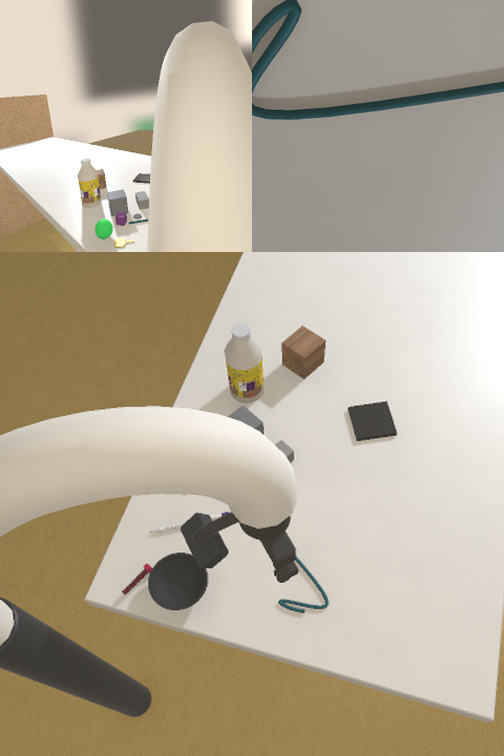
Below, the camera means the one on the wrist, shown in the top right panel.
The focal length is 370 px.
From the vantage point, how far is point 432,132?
215 mm

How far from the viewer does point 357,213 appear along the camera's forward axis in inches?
10.43

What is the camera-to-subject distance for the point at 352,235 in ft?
0.920

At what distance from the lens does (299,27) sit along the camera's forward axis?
0.600ft

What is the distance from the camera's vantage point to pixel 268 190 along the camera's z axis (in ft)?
0.846

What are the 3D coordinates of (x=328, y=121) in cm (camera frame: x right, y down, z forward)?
(-2.8, -0.3, 21.7)

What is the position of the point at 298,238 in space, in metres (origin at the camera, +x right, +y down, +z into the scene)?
(-0.057, 0.082, 0.288)

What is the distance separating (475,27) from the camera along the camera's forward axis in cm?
17.2

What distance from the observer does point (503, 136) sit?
21.2cm

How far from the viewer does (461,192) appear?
0.799ft

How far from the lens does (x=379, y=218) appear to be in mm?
266
